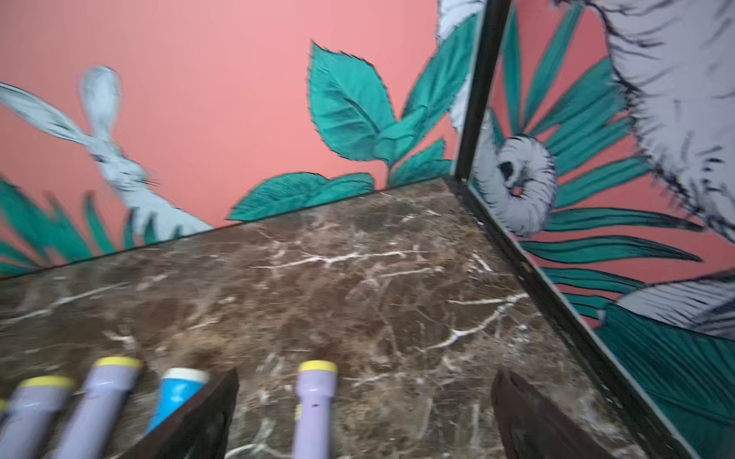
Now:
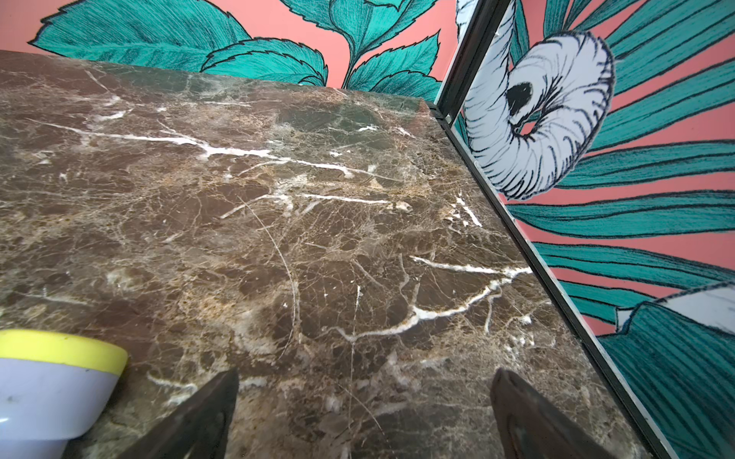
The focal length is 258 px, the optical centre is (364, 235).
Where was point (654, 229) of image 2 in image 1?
[599, 257]
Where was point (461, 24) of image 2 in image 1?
[457, 127]
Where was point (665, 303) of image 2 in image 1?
[617, 303]
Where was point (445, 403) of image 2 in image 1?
[476, 376]
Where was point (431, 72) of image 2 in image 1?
[444, 157]
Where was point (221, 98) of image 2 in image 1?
[323, 224]
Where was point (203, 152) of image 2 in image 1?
[326, 262]
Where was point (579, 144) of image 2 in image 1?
[548, 203]
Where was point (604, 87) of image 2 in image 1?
[552, 171]
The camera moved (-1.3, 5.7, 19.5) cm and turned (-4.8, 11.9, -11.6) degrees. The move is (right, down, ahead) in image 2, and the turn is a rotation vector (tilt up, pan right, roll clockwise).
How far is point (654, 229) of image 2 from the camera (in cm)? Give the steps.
In image 1: (599, 257)
Lens distortion: small
With the camera's turn undone = (599, 257) rotated by (4.8, -11.9, 11.6) degrees = (509, 269)
Parallax in x = 509 − 654 = -145 px
Pixels from centre = 509 − 364 = 145 px
Depth = (focal length × move right − pixels from centre × move ahead) ÷ parallax = (258 × (-1.3) − 145 × 19.5) ÷ (-145) = (-335.4 − 2827.5) ÷ (-145) = -3162.9 ÷ (-145) = 21.8 cm
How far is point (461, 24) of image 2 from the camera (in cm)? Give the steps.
In image 1: (457, 127)
Lens distortion: small, but non-square pixels can throw off triangulation
Depth by eye ≈ 38.4 cm
